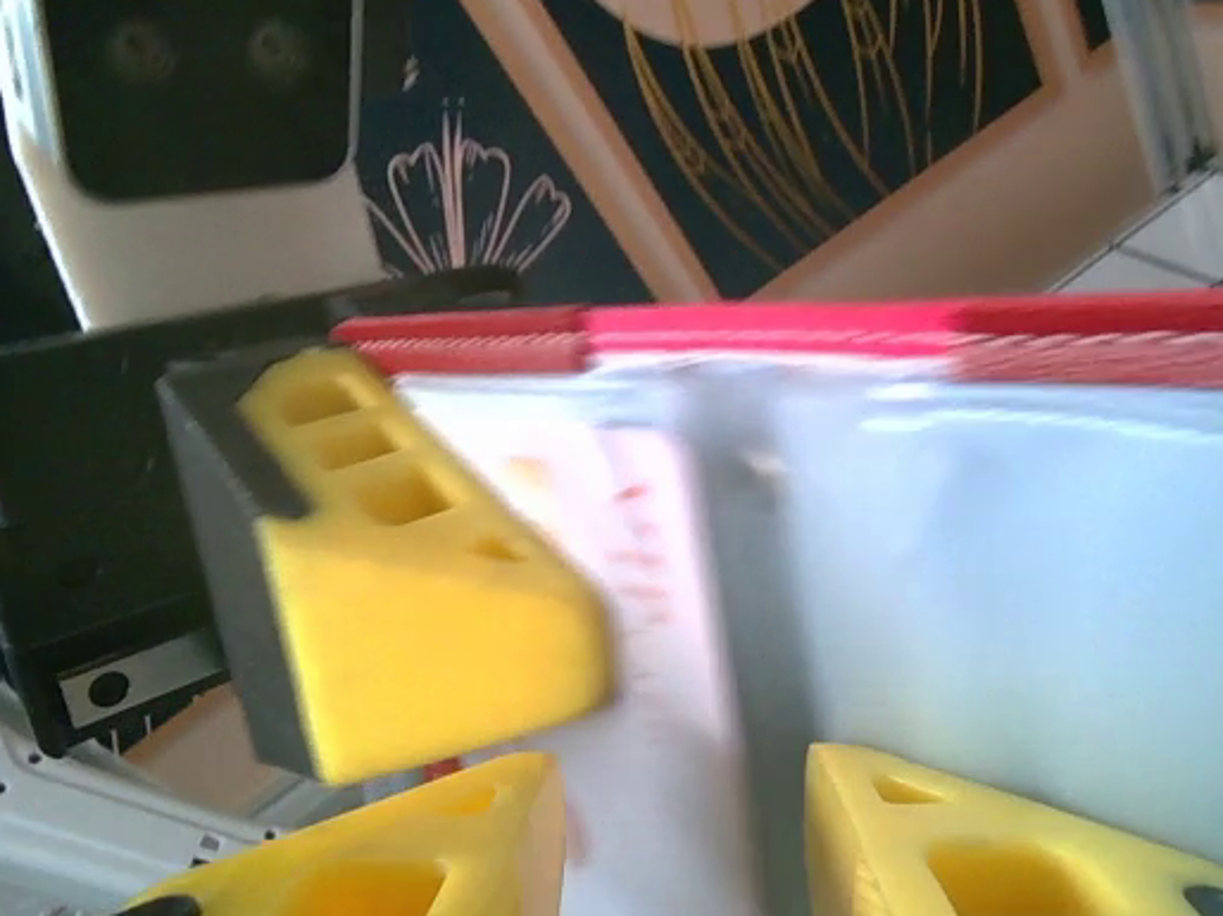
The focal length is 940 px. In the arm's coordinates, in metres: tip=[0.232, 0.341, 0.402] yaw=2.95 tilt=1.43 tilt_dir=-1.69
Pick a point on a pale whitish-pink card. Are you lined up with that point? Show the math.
Pale whitish-pink card: at (657, 893)
Going straight down, the gripper lands at: (707, 824)
Offset right in the image ≈ -0.014 m
Offset up in the image ≈ 0.002 m
Image right, in the arm's axes = (cos(yaw), sin(yaw)) = (cos(2.95), sin(2.95)) = (-0.982, 0.190)
Image up, in the arm's axes = (-sin(yaw), cos(yaw)) = (-0.190, -0.982)
Move = offset right · image right + offset up · image up = -0.014 · (-0.982, 0.190) + 0.002 · (-0.190, -0.982) = (0.013, -0.005) m
Goal = tip + move = (0.232, 0.341) + (0.013, -0.005) = (0.245, 0.336) m
Distance to move = √(0.013² + (-0.005)²) = 0.014 m
Lined up (within 0.02 m)? 0.014 < 0.02, so yes
